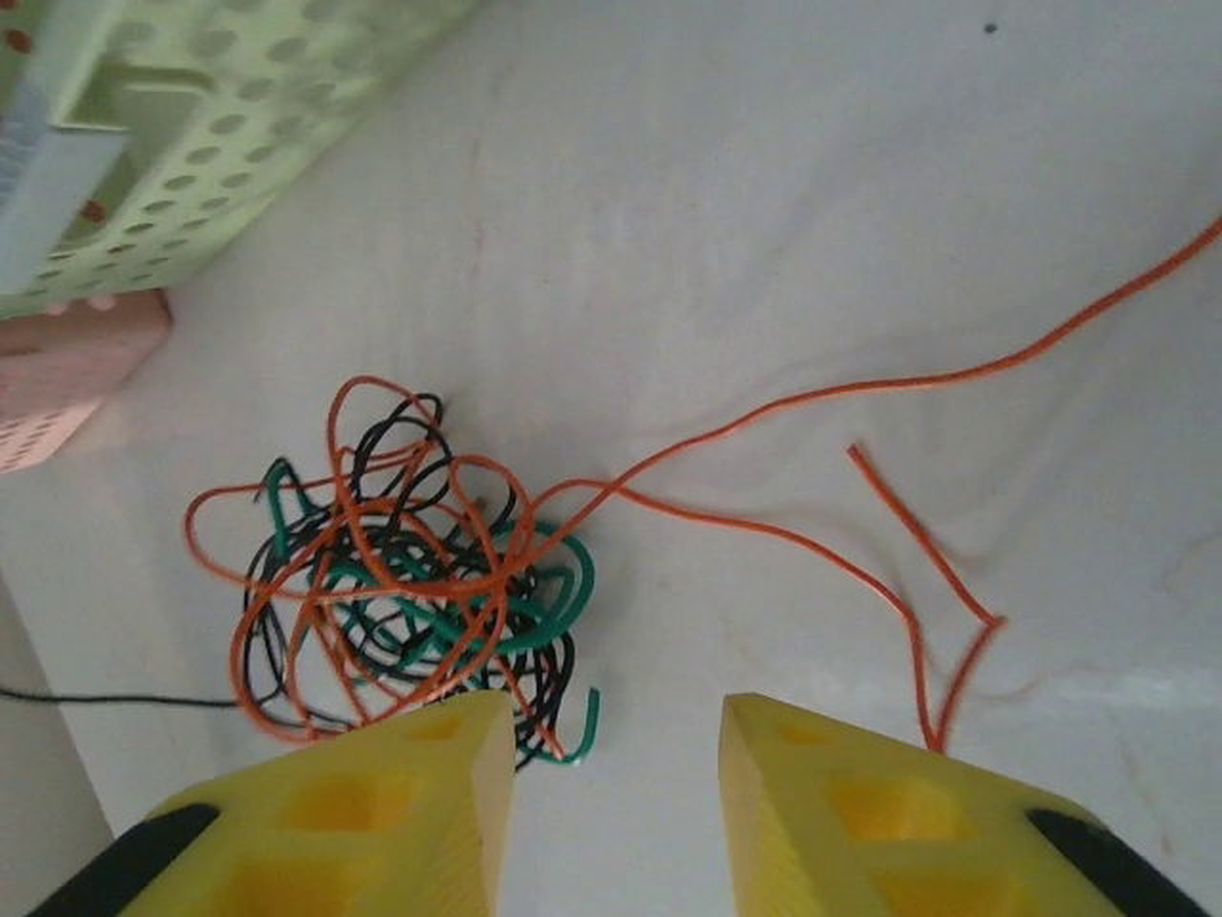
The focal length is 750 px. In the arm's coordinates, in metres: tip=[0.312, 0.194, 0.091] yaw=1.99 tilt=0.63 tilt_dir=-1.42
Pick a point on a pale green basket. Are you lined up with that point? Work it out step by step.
Pale green basket: pixel (163, 115)
Going straight down, the gripper lands at: (830, 532)
Error right in the image ≈ -0.127 m
Error up in the image ≈ 0.081 m
Image right, in the arm's axes = (cos(yaw), sin(yaw)) = (cos(1.99), sin(1.99)) = (-0.407, 0.913)
Image up, in the arm's axes = (-sin(yaw), cos(yaw)) = (-0.913, -0.407)
Move = error right × image right + error up × image up = -0.127 × (-0.407, 0.913) + 0.081 × (-0.913, -0.407) = (-0.022, -0.149) m
New position = tip + move = (0.312, 0.194) + (-0.022, -0.149) = (0.290, 0.045) m
Distance to move = √((-0.022)² + (-0.149)²) = 0.151 m
Lined up (within 0.02 m)? 0.151 ≥ 0.02, so no
